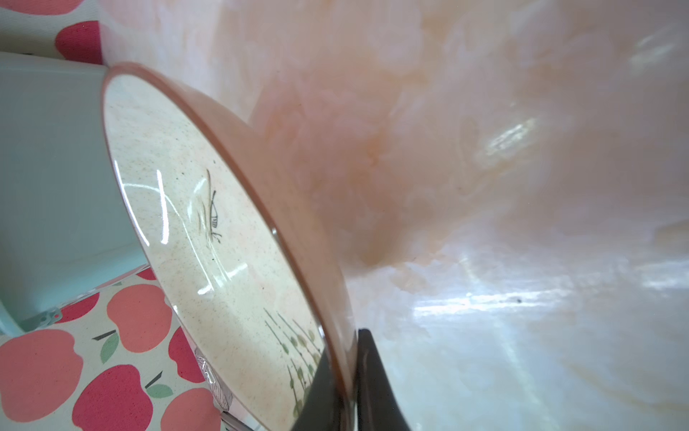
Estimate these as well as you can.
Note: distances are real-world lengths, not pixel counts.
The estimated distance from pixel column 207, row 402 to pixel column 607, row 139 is 1.035 m.
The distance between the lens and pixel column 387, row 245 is 0.140 m.
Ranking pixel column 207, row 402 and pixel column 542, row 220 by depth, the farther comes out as pixel column 207, row 402.
